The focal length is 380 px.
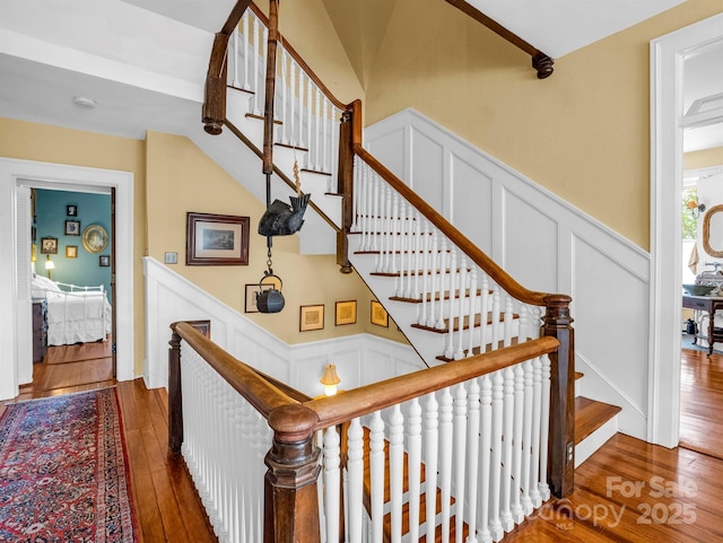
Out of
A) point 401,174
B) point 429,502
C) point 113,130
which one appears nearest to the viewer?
point 429,502

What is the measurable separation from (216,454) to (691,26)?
3.58 meters

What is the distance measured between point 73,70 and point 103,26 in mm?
364

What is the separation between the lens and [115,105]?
123 inches

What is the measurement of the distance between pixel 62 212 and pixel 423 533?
909 centimetres

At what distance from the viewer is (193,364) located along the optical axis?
6.75 ft

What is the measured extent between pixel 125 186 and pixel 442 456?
13.0 feet

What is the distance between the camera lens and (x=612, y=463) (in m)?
2.27

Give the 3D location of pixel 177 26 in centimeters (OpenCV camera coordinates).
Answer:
(-136, -181, 281)

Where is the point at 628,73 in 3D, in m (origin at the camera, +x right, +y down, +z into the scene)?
(1.83, -1.35, 2.60)

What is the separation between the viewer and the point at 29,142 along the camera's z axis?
3.48 meters

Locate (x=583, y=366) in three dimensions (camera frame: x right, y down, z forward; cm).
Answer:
(168, 72, 287)

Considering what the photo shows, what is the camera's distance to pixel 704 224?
550cm

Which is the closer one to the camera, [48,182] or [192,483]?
[192,483]

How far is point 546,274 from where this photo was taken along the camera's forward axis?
3.08m

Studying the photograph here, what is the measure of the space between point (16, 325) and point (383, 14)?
201 inches

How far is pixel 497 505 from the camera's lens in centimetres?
166

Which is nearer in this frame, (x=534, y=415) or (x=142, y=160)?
(x=534, y=415)

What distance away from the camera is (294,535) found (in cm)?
96

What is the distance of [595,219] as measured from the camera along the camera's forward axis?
2.78 meters

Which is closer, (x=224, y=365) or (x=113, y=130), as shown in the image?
(x=224, y=365)

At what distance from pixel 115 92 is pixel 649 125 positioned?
3.80m

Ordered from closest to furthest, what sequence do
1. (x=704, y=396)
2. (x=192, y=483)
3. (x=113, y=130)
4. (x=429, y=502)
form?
(x=429, y=502) < (x=192, y=483) < (x=704, y=396) < (x=113, y=130)
